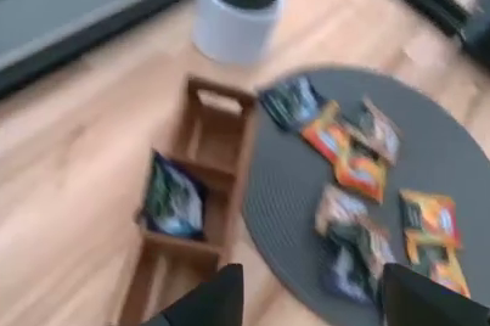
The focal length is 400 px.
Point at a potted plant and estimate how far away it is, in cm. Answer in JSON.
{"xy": [236, 16], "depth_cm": 41.2}
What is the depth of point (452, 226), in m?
0.468
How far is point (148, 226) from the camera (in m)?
0.310
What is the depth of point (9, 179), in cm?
33.7
